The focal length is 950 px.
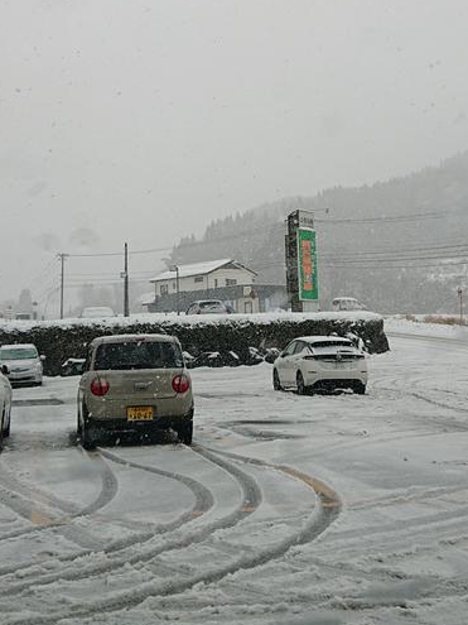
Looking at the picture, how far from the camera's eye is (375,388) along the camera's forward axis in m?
23.5

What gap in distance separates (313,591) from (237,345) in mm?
31633

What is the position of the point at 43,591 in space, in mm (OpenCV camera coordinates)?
(-1108, 1618, 5788)

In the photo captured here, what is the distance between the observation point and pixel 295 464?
11226 millimetres

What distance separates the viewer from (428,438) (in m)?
13.5

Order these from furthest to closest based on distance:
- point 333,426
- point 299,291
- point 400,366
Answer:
point 299,291
point 400,366
point 333,426

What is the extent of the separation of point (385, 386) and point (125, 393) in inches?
462

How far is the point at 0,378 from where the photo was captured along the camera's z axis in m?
13.0

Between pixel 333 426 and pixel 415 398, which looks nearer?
pixel 333 426

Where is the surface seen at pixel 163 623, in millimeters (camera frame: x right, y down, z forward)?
(-352, 1558, 4991)

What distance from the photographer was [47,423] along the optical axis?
17.4m

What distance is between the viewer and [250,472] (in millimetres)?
10595

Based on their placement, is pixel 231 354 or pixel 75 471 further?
pixel 231 354

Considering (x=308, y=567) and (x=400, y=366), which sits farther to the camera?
(x=400, y=366)

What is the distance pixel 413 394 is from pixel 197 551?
15.4m

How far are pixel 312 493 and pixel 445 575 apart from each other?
10.7 ft

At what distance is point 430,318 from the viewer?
60.1m

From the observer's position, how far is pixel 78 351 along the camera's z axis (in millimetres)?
35700

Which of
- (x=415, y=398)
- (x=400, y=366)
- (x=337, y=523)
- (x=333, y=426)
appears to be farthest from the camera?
(x=400, y=366)

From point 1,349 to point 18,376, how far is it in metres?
2.01

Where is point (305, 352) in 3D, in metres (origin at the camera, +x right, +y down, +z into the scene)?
(1.69, 0.93, 22.26)

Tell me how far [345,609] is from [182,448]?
314 inches

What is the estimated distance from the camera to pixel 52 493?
9.61m
